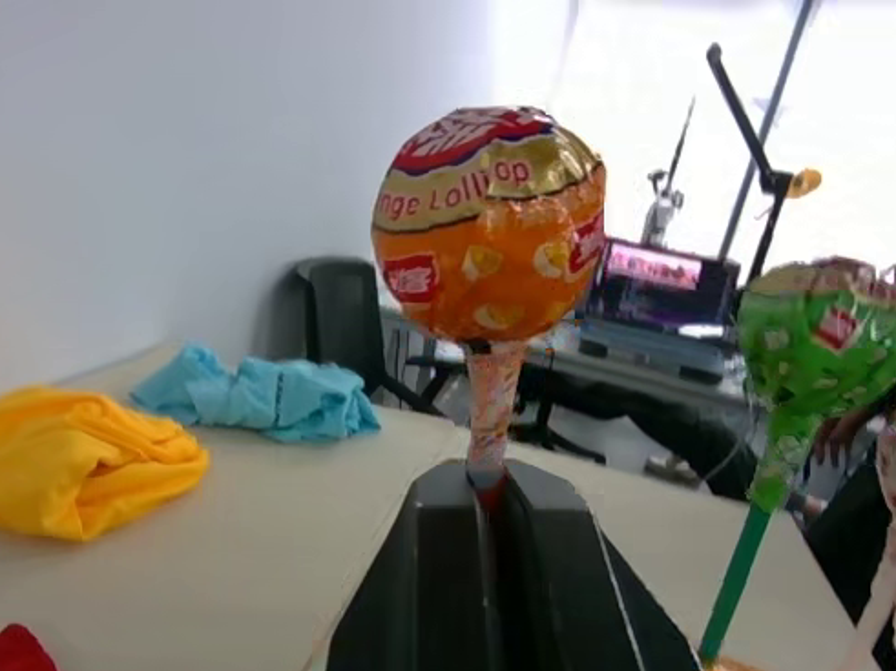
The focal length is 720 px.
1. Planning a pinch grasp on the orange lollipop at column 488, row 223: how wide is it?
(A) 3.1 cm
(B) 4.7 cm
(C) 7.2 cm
(A) 3.1 cm
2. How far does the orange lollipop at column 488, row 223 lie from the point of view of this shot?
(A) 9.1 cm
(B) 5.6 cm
(A) 9.1 cm
